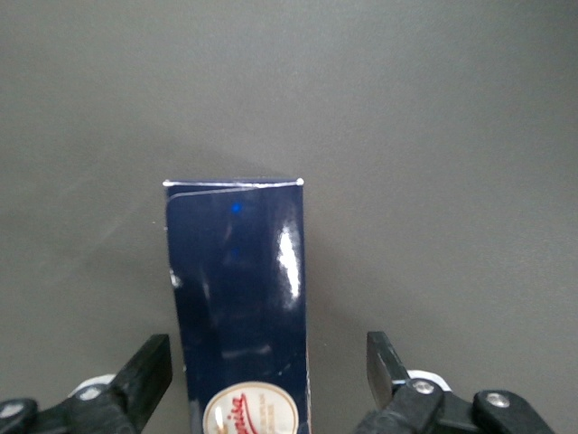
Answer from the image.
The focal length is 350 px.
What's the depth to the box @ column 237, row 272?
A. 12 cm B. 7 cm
A
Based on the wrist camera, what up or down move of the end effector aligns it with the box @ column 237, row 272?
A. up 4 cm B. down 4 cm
A
